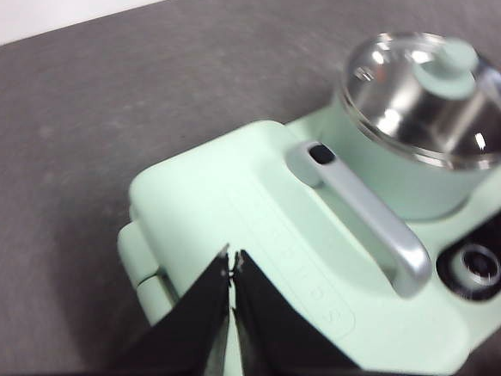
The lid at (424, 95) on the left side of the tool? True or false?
false
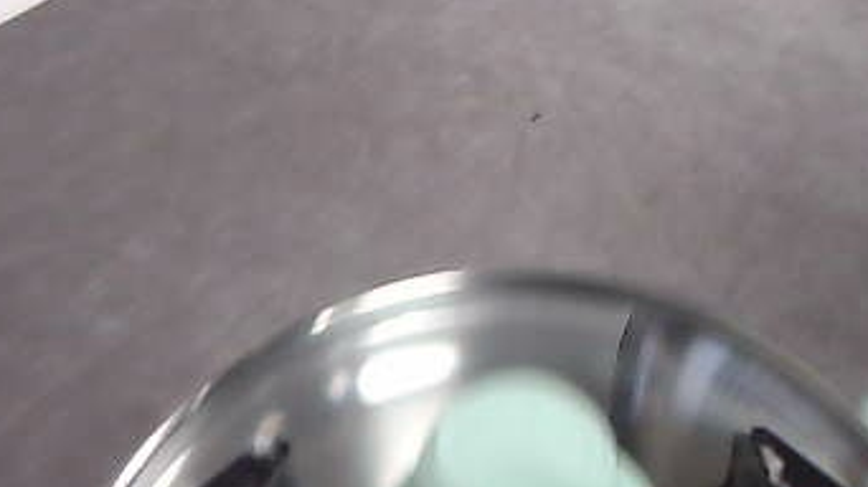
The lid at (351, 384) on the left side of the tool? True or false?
true
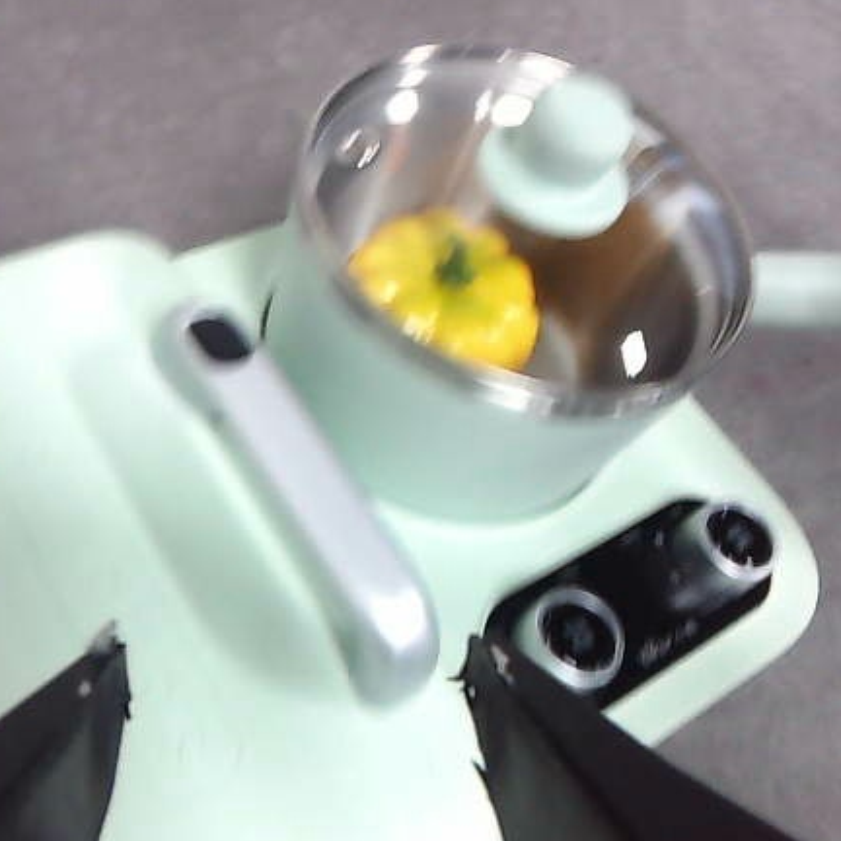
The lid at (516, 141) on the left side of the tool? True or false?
false
